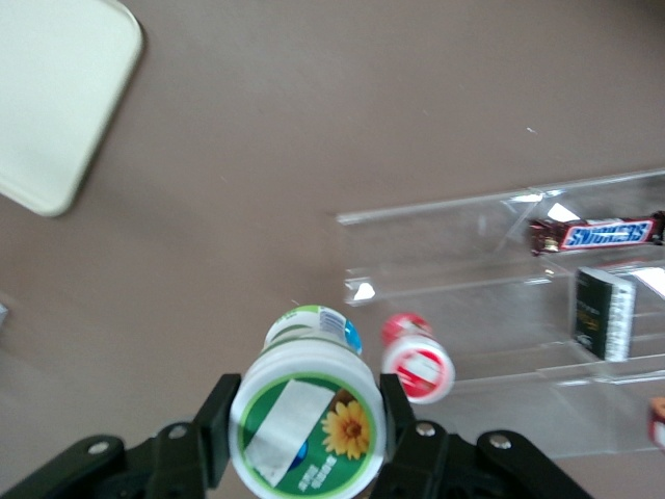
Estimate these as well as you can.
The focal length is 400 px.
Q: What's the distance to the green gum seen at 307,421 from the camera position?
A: 13.4 cm from the camera.
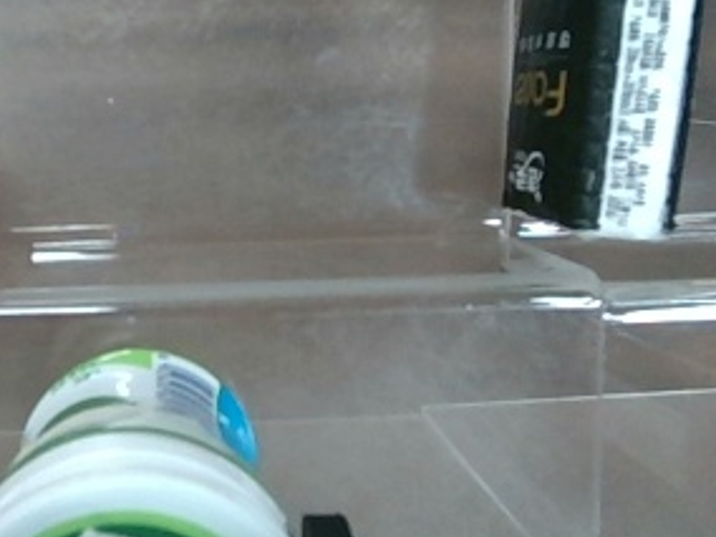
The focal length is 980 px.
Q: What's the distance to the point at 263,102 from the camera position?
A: 27.7 cm from the camera.
